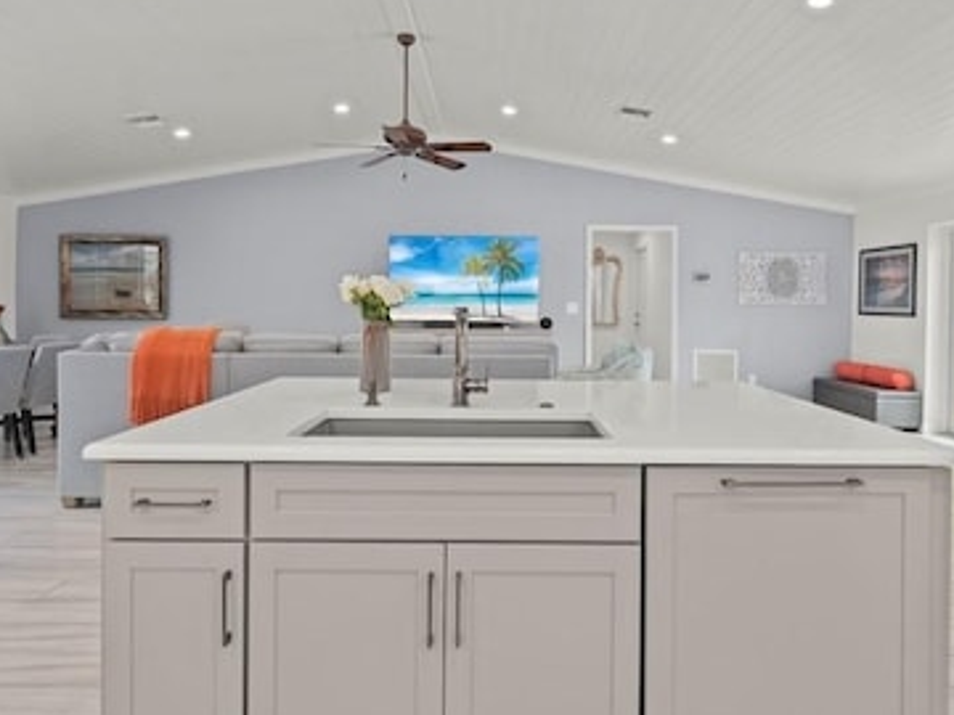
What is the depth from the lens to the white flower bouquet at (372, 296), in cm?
270.3
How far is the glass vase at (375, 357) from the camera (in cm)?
266.0
